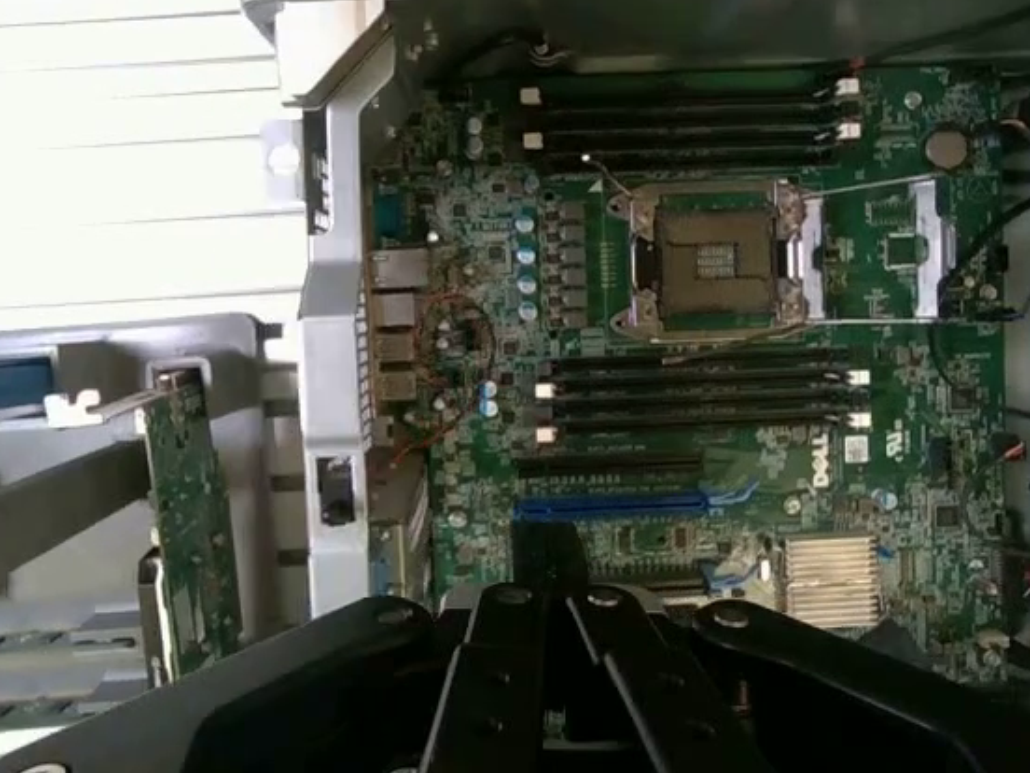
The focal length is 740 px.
Q1. How far should the jaws open to grab the cpu socket located at column 721, row 249 in millimetres? Number only.
A1. 86

Q2. i need the depth for the cpu socket located at column 721, row 249
Use millimetres. Number only.
A2. 357

Q3. I need the actual distance from the cpu socket located at column 721, row 249 to the green motherboard located at column 659, row 295, not the on-screen one. Use millimetres. Number only.
A3. 38

Q4. At what distance from the camera does the green motherboard located at column 659, row 295 appear in millimetres? Number only.
A4. 357

